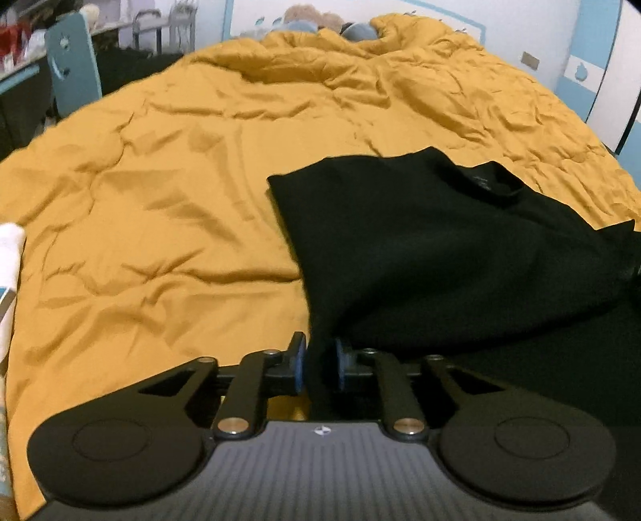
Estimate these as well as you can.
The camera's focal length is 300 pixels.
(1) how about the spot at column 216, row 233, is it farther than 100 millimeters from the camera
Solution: Yes.
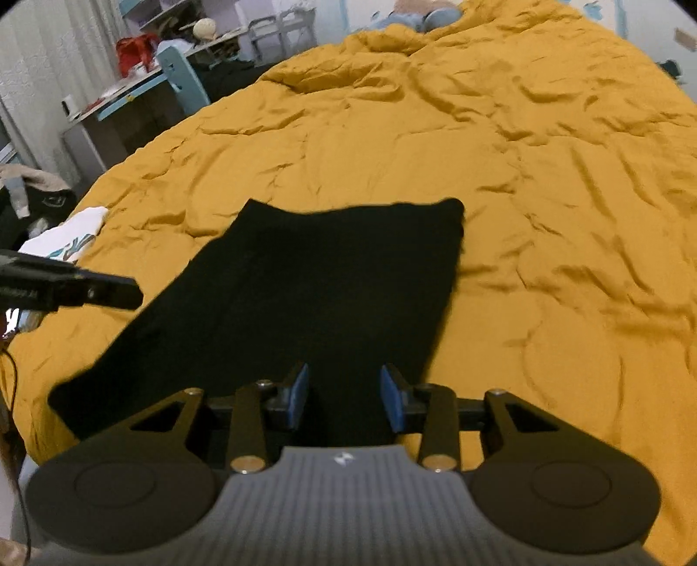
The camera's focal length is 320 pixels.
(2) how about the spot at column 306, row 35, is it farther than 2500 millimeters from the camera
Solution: No.
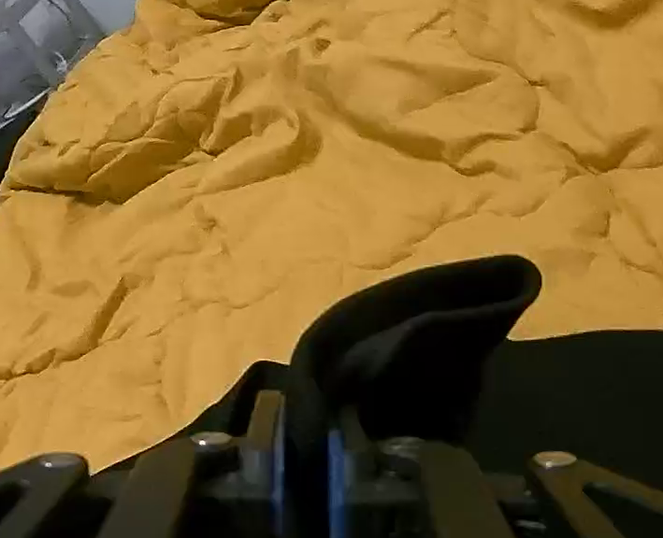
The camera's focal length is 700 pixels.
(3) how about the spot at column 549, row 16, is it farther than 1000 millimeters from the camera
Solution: No.
